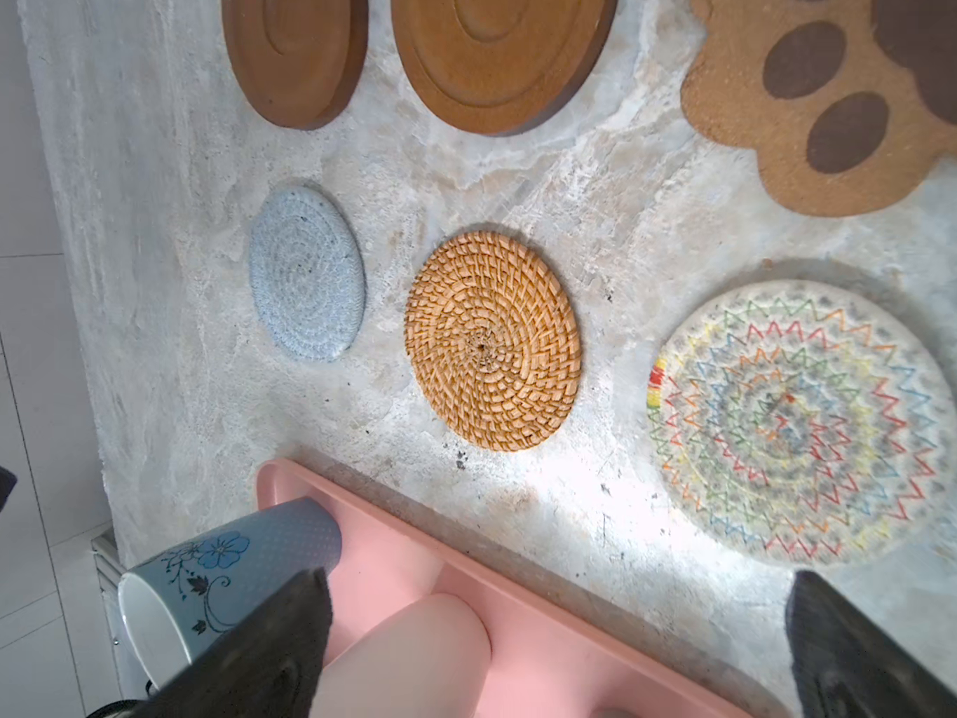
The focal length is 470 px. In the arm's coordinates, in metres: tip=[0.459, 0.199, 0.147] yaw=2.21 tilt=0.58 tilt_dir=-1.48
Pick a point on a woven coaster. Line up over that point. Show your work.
Woven coaster: at (493, 334)
Where the gripper would land: (680, 409)
Offset right in the image ≈ -0.095 m
Offset up in the image ≈ 0.021 m
Image right, in the arm's axes = (cos(yaw), sin(yaw)) = (cos(2.21), sin(2.21)) = (-0.597, 0.803)
Image up, in the arm's axes = (-sin(yaw), cos(yaw)) = (-0.803, -0.597)
Move = offset right × image right + offset up × image up = -0.095 × (-0.597, 0.803) + 0.021 × (-0.803, -0.597) = (0.040, -0.089) m
Goal = tip + move = (0.459, 0.199) + (0.040, -0.089) = (0.499, 0.110) m
Distance to move = √(0.040² + (-0.089)²) = 0.098 m
Lined up already (within 0.02 m)? 0.098 ≥ 0.02, so no
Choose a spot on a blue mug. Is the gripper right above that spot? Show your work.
Blue mug: at (188, 593)
Where the gripper would land: (680, 409)
Offset right in the image ≈ -0.240 m
Offset up in the image ≈ -0.112 m
Image right, in the arm's axes = (cos(yaw), sin(yaw)) = (cos(2.21), sin(2.21)) = (-0.597, 0.803)
Image up, in the arm's axes = (-sin(yaw), cos(yaw)) = (-0.803, -0.597)
Move = offset right × image right + offset up × image up = -0.240 × (-0.597, 0.803) + (-0.112) × (-0.803, -0.597) = (0.233, -0.126) m
Goal = tip + move = (0.459, 0.199) + (0.233, -0.126) = (0.692, 0.073) m
Distance to move = √(0.233² + (-0.126)²) = 0.265 m
Lined up (within 0.02 m)? 0.265 ≥ 0.02, so no
